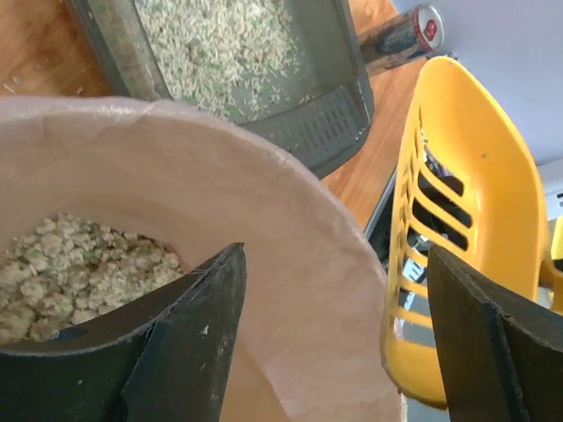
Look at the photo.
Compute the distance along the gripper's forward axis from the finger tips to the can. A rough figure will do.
about 34 cm

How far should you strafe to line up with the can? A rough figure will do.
right 7 cm

